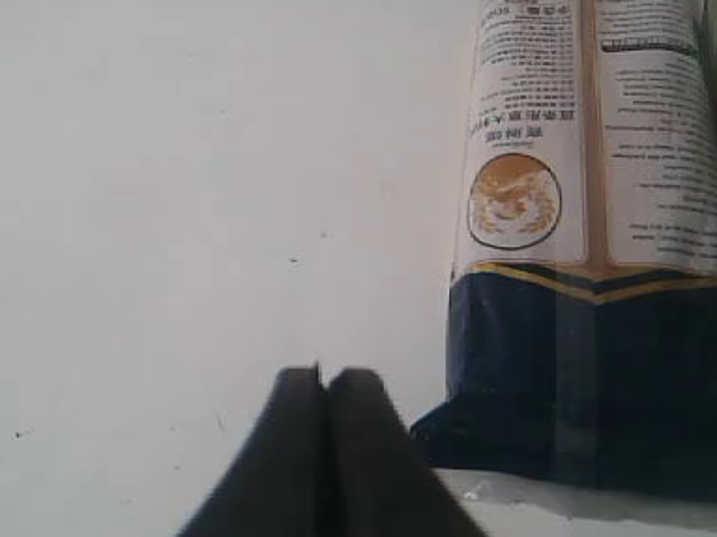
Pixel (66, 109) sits 40.9 cm from the camera.
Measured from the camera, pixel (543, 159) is 29.5 cm away.
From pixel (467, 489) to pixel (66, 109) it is 25.8 cm.
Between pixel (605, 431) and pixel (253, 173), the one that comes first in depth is pixel (605, 431).
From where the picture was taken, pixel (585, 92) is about 31.7 cm away.
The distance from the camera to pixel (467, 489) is 25.6 cm.
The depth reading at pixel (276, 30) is 43.4 cm.
